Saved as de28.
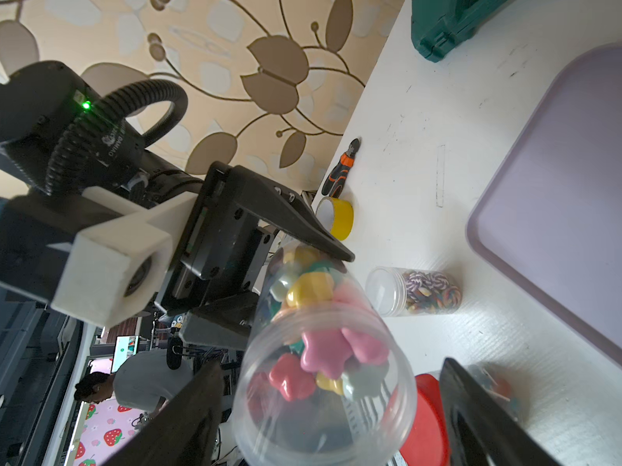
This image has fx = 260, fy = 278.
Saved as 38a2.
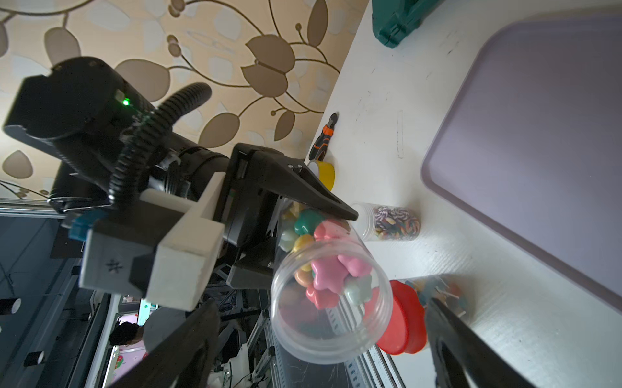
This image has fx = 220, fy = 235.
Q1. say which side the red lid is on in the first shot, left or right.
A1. Right.

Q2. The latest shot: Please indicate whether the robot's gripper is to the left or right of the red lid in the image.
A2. Left.

